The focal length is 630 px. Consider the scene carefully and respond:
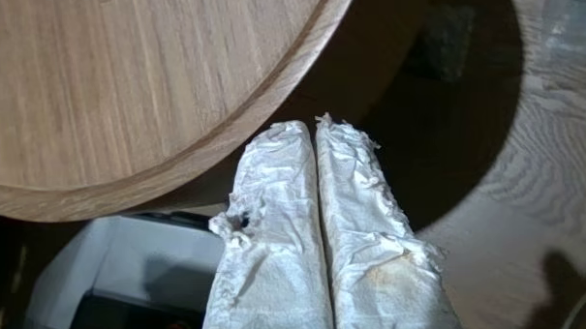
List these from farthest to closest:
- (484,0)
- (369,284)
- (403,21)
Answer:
(484,0)
(403,21)
(369,284)

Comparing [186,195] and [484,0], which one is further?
[484,0]

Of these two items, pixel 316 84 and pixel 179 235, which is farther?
pixel 179 235

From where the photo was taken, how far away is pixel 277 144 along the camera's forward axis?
0.11 meters

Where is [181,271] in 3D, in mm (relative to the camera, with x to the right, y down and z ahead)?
(-126, 119, 694)

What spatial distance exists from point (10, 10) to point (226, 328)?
0.34 metres

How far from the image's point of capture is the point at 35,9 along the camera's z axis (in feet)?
1.16

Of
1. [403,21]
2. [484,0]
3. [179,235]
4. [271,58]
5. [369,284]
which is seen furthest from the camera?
[484,0]

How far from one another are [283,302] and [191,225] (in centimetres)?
63.5

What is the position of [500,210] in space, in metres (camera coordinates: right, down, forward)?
(0.268, 0.059, 0.827)

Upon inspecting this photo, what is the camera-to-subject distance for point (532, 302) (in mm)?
818

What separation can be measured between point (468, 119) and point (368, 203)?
77.3 centimetres

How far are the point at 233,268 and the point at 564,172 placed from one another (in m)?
0.80

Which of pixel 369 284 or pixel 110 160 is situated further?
pixel 110 160

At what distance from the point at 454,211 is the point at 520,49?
0.22m

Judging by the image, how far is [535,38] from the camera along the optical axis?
80.5cm

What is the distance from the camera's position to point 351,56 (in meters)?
0.33

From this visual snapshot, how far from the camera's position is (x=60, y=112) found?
34.8cm

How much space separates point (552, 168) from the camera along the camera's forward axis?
0.80 m

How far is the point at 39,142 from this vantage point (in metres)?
0.35

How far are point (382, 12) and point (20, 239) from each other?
0.91 meters

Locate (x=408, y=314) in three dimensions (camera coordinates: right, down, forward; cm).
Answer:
(1.4, 1.8, 7.8)

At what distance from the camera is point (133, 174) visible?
33.0 centimetres
